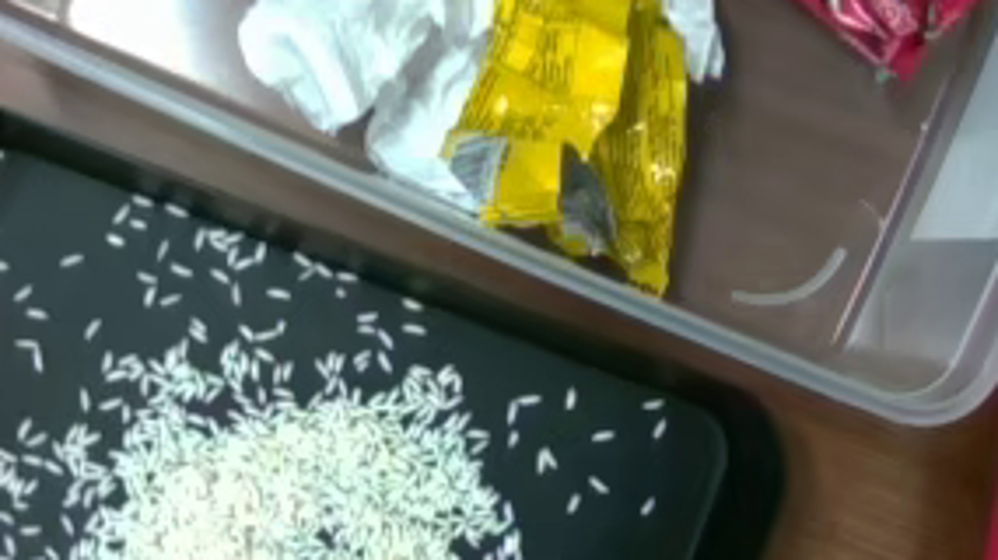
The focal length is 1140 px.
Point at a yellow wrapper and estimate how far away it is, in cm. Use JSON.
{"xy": [562, 148], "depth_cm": 31.2}
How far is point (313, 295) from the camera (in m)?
0.34
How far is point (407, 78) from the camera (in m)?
0.33
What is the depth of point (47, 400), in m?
0.33
